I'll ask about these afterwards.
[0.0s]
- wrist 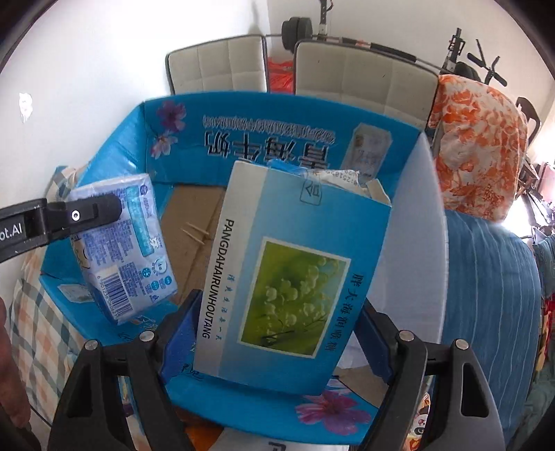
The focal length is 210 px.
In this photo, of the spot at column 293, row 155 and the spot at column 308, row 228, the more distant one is the spot at column 293, row 155.
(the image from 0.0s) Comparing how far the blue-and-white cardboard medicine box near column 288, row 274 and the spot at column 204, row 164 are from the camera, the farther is the spot at column 204, row 164.
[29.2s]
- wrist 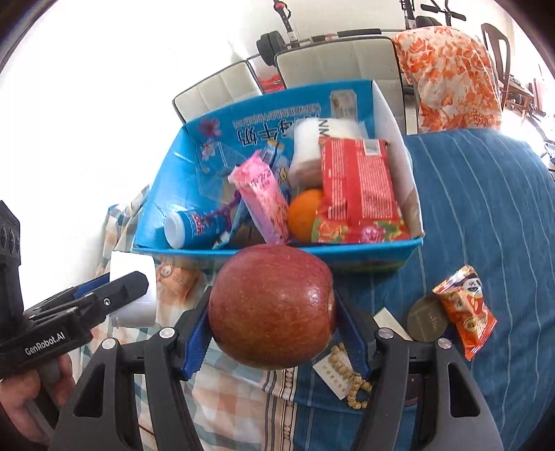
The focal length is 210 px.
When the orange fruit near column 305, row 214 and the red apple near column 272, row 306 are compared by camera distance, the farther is the orange fruit.
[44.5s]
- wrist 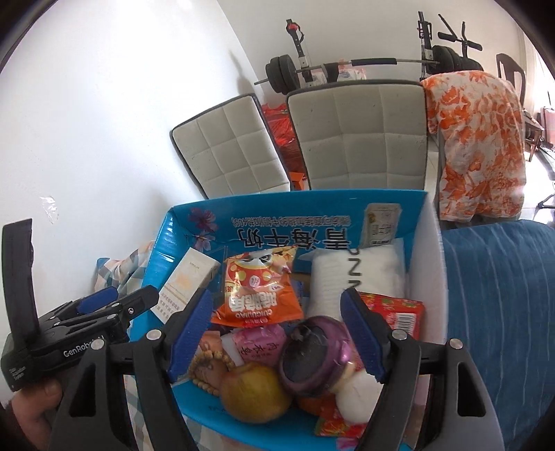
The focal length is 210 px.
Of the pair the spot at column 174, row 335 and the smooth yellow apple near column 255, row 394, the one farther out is the smooth yellow apple near column 255, row 394.
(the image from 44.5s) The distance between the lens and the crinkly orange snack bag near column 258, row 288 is 21.3 centimeters.
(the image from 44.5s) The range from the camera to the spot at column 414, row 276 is 20.0 centimeters.
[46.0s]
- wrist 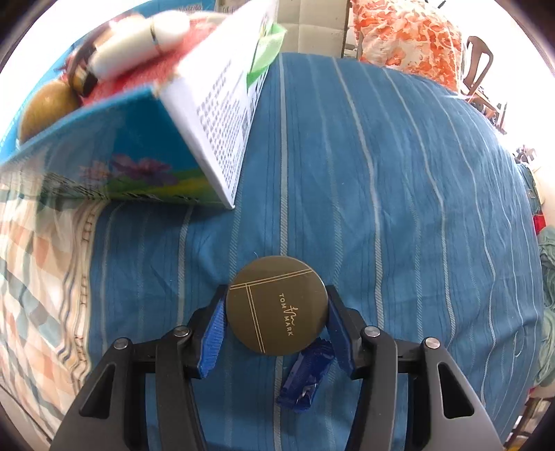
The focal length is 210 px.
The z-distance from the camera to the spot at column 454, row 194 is 15.6 centimeters.
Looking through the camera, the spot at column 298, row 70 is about 19.1 centimeters away.
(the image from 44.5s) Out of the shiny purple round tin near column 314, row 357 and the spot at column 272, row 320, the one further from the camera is the spot at column 272, row 320.
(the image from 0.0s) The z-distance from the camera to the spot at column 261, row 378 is 9.1 centimeters.
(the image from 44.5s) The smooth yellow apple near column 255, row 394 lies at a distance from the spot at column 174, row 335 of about 12.8 centimeters.
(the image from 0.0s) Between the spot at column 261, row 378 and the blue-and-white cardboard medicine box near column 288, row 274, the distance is 5.9 centimeters.
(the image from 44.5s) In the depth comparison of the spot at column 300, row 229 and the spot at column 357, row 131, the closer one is the spot at column 300, row 229.
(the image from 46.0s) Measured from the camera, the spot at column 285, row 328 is 9.5 centimeters away.
